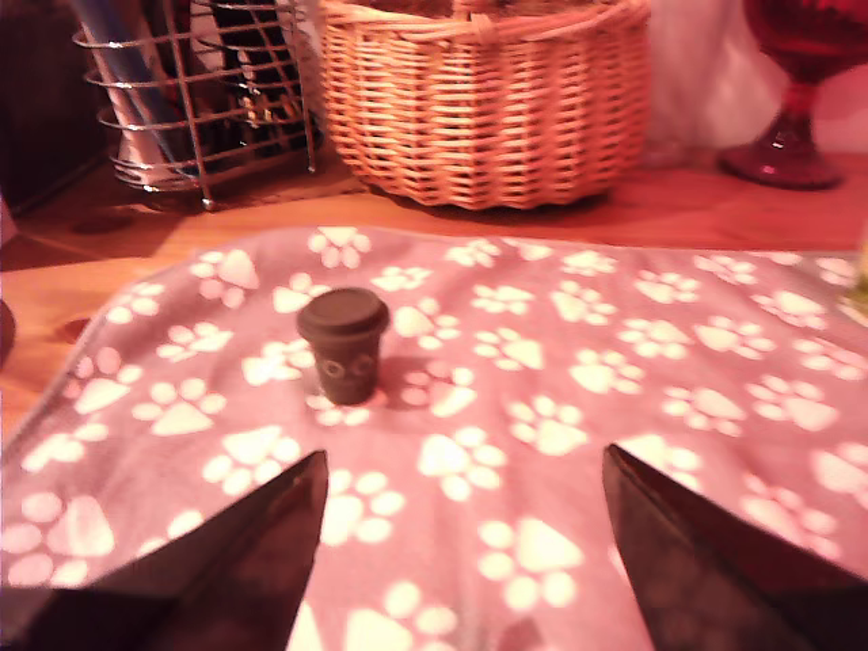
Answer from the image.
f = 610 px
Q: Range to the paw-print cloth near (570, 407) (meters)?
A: approx. 0.252 meters
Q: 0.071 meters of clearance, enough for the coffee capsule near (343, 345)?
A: yes
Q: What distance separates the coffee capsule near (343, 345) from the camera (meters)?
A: approx. 0.227 meters
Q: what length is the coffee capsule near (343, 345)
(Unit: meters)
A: approx. 0.045 meters
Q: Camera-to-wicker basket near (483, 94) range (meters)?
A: approx. 0.347 meters
